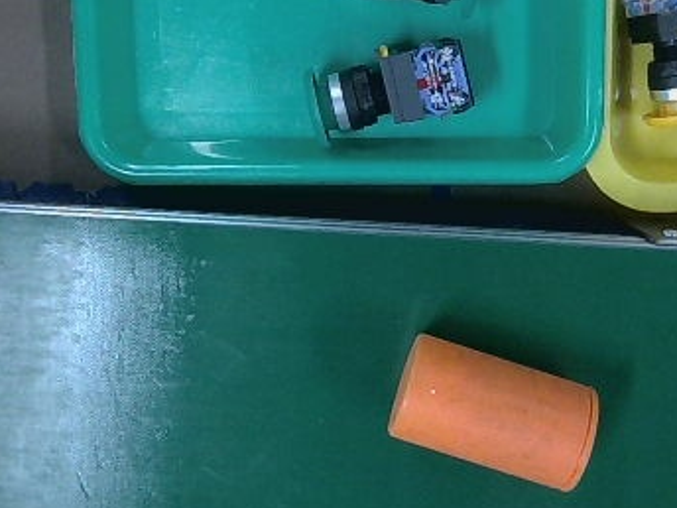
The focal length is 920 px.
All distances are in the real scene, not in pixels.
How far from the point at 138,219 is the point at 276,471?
0.13m

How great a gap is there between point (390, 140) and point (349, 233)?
0.239 ft

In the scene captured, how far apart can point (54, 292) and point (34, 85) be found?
0.12 metres

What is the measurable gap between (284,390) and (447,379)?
0.08 meters

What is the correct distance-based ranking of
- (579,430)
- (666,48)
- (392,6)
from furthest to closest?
(392,6)
(666,48)
(579,430)

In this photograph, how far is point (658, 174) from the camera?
0.44 metres

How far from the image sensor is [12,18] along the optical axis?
0.47 metres

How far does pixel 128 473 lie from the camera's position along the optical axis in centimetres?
43.6

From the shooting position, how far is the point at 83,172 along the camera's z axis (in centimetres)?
48.1

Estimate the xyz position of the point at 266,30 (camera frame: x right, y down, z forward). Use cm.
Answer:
(-3.6, -11.1, 45.5)

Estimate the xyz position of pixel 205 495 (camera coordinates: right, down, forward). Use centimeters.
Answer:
(-6.1, 11.1, 43.5)

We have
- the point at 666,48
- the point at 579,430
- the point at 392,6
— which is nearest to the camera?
the point at 579,430

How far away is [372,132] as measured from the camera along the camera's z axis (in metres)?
0.46

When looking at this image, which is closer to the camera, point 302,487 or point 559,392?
point 559,392

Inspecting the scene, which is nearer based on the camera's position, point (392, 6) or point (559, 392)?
point (559, 392)

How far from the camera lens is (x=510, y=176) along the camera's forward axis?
432 mm

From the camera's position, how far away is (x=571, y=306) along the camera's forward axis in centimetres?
40.5

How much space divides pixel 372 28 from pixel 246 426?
0.20m

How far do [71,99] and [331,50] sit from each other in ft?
0.44

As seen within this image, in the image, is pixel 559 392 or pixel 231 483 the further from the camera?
pixel 231 483

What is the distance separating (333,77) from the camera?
1.416 ft

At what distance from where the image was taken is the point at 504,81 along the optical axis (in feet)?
1.47

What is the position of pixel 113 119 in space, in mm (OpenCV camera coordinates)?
(-110, -66, 454)
